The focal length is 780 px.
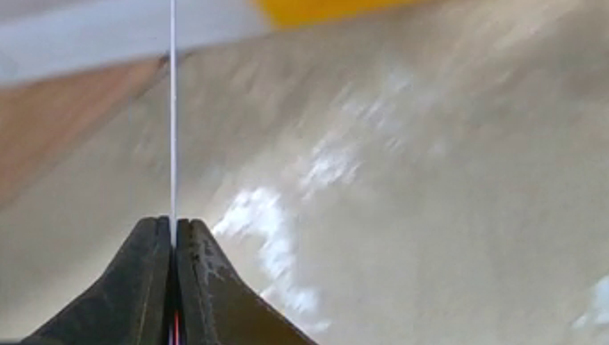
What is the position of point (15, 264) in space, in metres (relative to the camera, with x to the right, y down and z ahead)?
(-0.139, 0.044, 0.358)

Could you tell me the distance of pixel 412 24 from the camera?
0.270 meters

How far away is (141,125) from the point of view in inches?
12.44

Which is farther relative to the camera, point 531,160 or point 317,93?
point 317,93

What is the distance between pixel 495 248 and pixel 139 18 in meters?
0.143

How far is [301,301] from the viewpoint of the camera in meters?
0.307

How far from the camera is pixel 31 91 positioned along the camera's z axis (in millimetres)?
321

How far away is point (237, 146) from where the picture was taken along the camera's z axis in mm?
303

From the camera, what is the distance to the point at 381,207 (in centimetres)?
28.8

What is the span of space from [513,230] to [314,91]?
0.271 feet

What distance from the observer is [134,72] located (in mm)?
302

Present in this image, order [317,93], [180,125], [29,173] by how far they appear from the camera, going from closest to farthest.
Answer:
[317,93] < [180,125] < [29,173]

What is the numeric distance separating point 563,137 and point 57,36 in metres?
0.172

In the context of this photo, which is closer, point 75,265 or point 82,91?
point 82,91

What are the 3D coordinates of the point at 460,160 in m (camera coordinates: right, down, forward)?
(0.051, -0.005, 0.274)

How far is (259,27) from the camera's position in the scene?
24.2cm

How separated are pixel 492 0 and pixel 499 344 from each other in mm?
117

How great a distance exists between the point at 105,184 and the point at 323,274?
10.2 cm

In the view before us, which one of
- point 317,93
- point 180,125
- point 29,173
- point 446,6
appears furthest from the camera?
point 29,173

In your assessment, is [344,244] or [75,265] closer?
[344,244]

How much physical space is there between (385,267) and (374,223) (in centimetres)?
1.7

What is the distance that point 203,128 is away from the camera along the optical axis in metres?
0.306

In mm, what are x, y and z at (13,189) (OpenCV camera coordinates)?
(-133, 8, 340)
